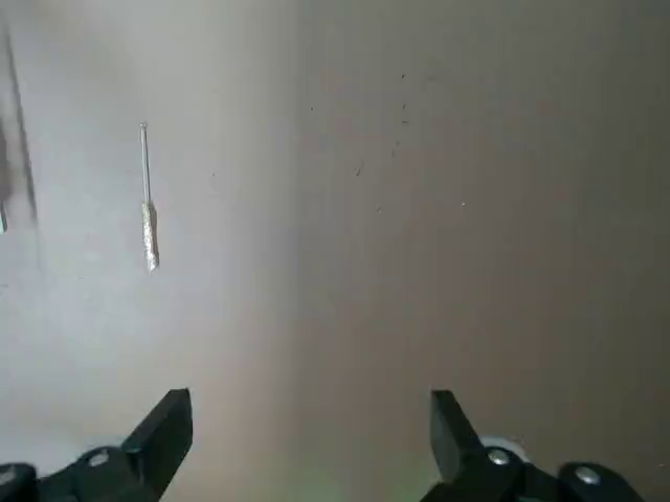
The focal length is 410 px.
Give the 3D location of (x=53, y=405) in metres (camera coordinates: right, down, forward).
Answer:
(-0.434, 0.235, 0.617)

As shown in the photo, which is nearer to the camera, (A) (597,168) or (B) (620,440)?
(A) (597,168)

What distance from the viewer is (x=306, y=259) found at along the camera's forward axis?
0.56 meters

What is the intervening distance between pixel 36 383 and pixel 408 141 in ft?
2.14

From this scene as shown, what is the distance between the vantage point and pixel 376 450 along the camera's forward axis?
62.4cm

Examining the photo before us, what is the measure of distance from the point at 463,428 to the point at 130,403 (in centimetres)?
63.8

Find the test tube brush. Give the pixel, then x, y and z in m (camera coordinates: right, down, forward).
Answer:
(149, 225), at (-0.257, -0.038, 0.555)

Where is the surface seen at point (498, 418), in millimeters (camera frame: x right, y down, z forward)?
(245, 252, 609)

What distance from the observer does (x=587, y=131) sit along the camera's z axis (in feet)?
1.71

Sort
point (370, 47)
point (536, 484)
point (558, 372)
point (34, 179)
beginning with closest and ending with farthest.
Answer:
1. point (536, 484)
2. point (370, 47)
3. point (34, 179)
4. point (558, 372)

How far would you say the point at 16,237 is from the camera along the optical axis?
0.56 metres

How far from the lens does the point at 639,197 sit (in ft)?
1.76

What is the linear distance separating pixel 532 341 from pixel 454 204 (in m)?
0.23

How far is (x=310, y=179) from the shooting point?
1.768ft

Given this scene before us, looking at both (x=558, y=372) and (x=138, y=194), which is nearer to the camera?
(x=138, y=194)

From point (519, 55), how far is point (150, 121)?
0.48 meters

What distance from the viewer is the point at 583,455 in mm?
619

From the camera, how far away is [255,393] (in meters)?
0.61
